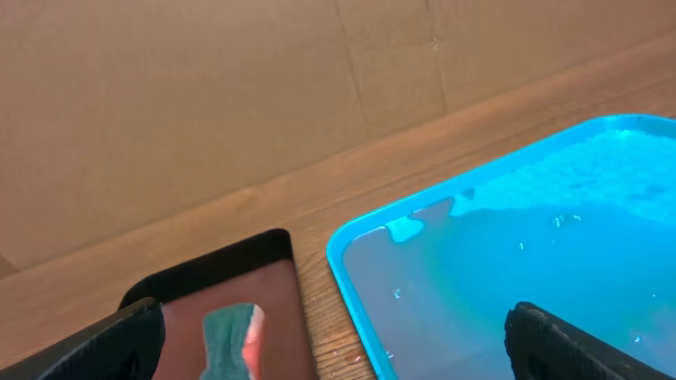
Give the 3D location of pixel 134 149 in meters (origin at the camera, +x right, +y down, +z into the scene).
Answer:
(-0.328, -0.065, 0.566)

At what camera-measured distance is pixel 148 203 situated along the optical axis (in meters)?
0.606

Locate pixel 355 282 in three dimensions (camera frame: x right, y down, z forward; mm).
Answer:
(17, 90, 343)

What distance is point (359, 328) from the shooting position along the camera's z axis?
0.283 metres

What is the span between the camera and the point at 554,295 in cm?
26.9

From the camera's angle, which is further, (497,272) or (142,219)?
(142,219)

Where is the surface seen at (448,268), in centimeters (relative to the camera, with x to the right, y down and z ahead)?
(10.1, 7.2, 32.5)

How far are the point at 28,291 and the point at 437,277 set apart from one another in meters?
0.613

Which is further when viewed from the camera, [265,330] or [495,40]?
[495,40]

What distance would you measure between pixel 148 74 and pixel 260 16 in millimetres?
188

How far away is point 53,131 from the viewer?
53.1cm

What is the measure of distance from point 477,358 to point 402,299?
0.078 meters

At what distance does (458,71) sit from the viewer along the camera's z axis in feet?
2.043

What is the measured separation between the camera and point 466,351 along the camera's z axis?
0.252 metres

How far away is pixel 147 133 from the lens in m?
0.559

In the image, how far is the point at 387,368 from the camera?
0.256m

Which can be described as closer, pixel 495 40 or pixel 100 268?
pixel 100 268

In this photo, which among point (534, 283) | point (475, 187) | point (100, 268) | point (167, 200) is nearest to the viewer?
point (534, 283)

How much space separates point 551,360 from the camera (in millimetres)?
78

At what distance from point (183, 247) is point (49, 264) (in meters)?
0.286

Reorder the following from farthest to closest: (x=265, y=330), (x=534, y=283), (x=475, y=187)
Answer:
(x=475, y=187)
(x=265, y=330)
(x=534, y=283)

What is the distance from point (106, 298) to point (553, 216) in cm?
53.6

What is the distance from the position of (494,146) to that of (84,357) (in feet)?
1.681
